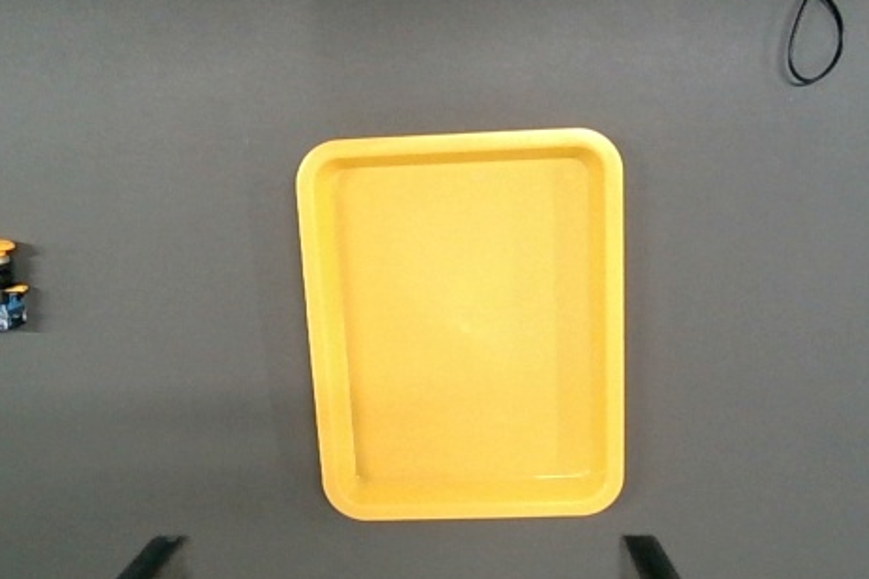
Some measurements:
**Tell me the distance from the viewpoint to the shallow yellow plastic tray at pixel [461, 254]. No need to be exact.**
about 63 cm

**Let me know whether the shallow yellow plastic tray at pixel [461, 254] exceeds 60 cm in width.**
no

